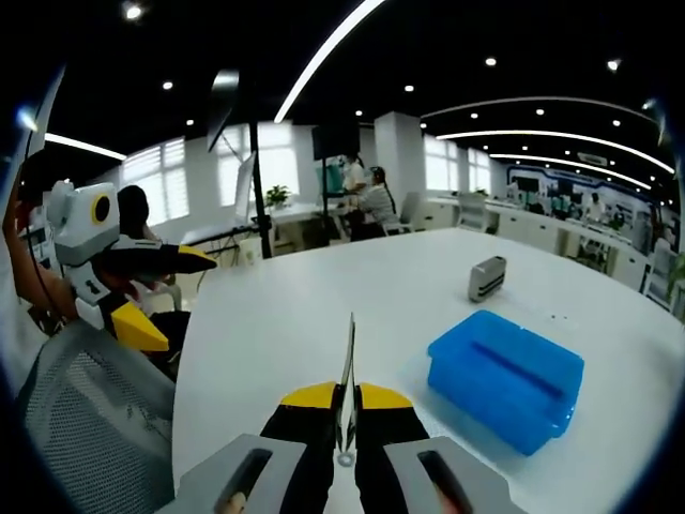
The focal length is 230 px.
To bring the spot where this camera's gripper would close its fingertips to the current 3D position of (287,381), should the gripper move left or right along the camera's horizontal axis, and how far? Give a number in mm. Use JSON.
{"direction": "left", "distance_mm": 72}

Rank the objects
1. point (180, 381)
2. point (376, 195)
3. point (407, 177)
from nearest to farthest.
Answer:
point (180, 381)
point (376, 195)
point (407, 177)

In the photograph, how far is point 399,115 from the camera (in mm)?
3451

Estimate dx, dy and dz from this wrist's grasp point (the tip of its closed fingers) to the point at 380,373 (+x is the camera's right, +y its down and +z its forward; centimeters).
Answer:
(3.8, 5.5, 12.3)

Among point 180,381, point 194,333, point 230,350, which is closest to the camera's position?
point 180,381

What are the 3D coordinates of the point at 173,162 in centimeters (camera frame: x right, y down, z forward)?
(-340.4, -224.2, 311.3)

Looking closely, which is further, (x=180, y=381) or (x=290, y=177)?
(x=290, y=177)

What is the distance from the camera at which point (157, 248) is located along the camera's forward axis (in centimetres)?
17.7

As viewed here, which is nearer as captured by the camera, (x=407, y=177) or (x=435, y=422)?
(x=435, y=422)

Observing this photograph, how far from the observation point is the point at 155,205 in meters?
3.196

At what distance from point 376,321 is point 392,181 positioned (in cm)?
427.3

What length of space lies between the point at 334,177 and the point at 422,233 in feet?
3.825

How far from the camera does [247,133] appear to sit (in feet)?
11.716

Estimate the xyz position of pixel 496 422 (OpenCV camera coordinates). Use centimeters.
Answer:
(14.0, 13.7, 14.2)

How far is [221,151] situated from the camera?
3502 millimetres

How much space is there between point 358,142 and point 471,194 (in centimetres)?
177.4

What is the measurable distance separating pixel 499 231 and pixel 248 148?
450.8 centimetres

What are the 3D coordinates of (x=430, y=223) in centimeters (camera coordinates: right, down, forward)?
(134.7, -81.5, 333.0)

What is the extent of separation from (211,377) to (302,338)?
145 mm

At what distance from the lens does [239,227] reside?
26.11 inches

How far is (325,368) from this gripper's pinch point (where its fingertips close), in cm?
14.8

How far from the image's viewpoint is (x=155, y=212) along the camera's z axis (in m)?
3.241

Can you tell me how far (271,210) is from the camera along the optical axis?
2804mm

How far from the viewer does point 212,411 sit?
18.6cm

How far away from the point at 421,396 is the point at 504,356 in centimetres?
12.9

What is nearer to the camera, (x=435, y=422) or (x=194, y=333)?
(x=435, y=422)

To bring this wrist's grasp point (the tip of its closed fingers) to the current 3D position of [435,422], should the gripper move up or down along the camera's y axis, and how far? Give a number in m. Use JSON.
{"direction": "down", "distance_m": 0.082}
